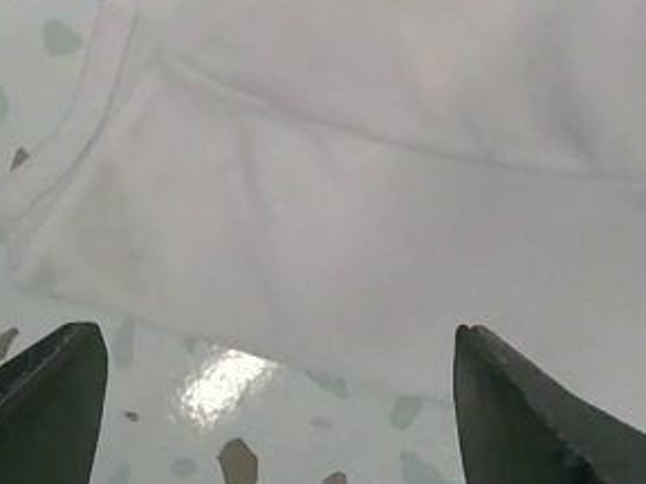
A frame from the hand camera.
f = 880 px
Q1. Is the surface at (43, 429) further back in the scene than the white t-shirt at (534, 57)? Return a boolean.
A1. False

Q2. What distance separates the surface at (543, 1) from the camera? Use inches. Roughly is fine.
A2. ~11 in.

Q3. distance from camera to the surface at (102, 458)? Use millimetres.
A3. ~316 mm.

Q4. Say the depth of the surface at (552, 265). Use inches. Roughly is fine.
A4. ~11 in.

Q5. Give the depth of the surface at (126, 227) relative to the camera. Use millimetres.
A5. ~308 mm.

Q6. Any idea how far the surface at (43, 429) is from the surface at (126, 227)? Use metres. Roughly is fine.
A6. ~0.20 m.

